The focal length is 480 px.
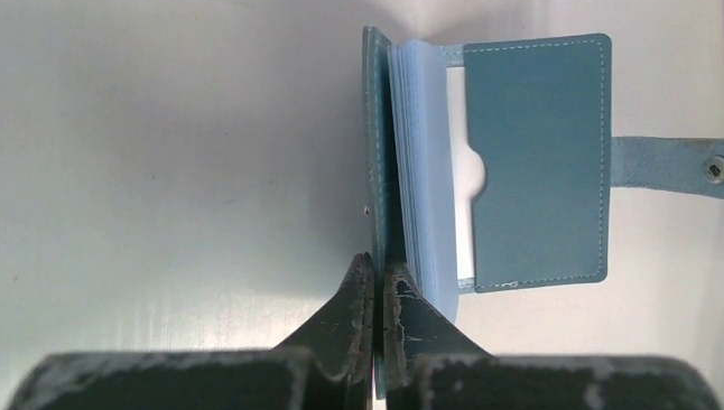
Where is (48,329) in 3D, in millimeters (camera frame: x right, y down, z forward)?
(-85, 34, 134)

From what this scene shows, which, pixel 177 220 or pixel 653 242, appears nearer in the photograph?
pixel 177 220

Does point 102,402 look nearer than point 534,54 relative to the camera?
Yes

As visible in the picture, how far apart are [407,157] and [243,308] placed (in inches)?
3.06

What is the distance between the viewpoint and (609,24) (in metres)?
0.262

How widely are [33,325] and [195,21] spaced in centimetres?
9.6

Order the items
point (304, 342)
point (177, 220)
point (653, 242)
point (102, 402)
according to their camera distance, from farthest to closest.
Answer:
1. point (653, 242)
2. point (177, 220)
3. point (304, 342)
4. point (102, 402)

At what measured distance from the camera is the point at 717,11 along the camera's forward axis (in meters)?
0.332

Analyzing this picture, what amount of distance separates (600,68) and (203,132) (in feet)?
0.488

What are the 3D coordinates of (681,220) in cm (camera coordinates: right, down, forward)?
(23.5, 1.1, 33.9)

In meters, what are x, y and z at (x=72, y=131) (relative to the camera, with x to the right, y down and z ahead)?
(-0.077, -0.020, 0.132)

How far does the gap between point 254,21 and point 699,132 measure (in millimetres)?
336

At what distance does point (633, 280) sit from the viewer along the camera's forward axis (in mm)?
311

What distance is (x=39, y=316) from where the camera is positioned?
133 mm

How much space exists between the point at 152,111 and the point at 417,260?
88mm

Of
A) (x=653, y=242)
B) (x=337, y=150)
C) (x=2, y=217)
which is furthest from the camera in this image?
(x=653, y=242)

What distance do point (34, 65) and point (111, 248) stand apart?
5.1 cm

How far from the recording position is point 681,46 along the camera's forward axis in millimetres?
310

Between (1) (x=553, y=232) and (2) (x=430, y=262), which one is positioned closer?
(2) (x=430, y=262)

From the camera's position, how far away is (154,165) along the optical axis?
0.473ft

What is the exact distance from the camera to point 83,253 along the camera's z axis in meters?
0.137

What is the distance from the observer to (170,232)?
149 mm

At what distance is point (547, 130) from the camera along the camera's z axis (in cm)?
18.7
